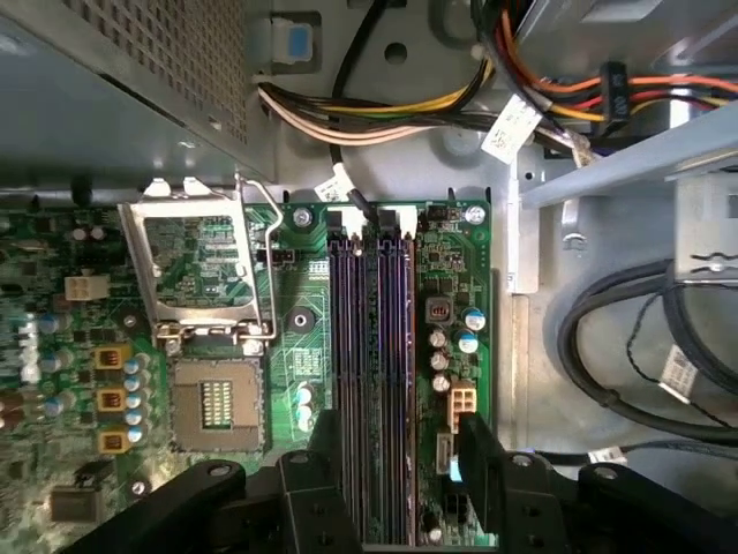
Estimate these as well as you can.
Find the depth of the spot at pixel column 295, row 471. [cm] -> 9.9 cm
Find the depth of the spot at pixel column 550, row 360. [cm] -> 20.7 cm
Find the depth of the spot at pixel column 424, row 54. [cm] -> 19.7 cm
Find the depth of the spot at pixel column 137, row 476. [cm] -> 20.2 cm
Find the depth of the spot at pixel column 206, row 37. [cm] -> 12.5 cm
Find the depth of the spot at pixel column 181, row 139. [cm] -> 11.9 cm
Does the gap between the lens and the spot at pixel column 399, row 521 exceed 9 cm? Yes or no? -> yes
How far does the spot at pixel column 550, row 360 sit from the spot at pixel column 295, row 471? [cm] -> 14.6 cm
